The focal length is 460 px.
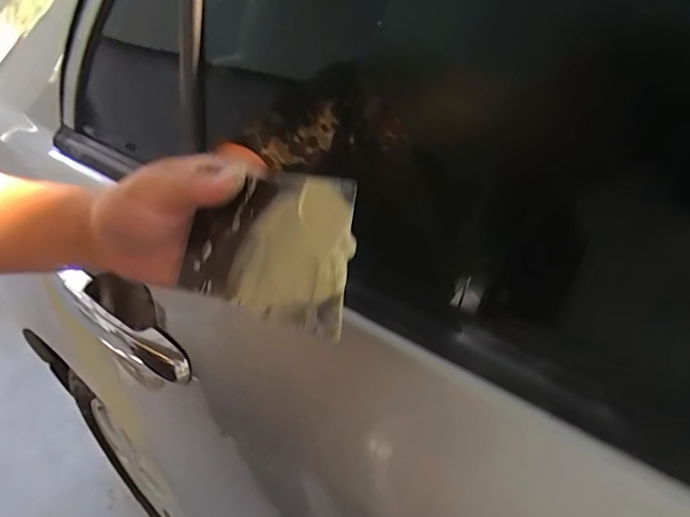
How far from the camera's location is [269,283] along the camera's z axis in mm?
246

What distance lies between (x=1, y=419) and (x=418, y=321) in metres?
1.71

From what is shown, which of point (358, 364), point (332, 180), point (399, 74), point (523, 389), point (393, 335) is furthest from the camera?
point (399, 74)

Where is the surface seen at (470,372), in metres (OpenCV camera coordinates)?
(0.073, 0.066, 0.264)

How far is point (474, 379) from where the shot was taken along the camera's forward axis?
264 millimetres

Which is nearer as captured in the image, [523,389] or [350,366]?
[523,389]

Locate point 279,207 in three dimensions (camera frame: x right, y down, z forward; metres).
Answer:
(-0.034, -0.026, 0.243)

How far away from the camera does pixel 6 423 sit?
4.879ft

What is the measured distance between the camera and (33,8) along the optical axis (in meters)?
0.83

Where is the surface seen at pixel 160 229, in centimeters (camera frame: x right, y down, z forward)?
(-10.7, -1.7, 27.5)

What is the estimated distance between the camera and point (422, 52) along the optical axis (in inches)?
14.66

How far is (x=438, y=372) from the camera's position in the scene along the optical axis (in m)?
0.28

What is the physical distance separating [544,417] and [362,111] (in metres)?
0.40

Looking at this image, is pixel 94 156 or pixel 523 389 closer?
pixel 523 389

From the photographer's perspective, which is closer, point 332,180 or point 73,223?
point 332,180

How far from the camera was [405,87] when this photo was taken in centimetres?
44.7

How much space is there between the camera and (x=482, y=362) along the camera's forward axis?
261 mm

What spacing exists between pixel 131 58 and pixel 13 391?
48.09 inches

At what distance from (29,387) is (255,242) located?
1728 mm

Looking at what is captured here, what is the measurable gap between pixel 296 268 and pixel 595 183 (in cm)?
39.3

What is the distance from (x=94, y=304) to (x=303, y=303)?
29.7 cm

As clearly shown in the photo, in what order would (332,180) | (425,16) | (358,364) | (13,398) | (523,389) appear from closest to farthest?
(332,180) < (523,389) < (425,16) < (358,364) < (13,398)

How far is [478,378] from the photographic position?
0.26 metres
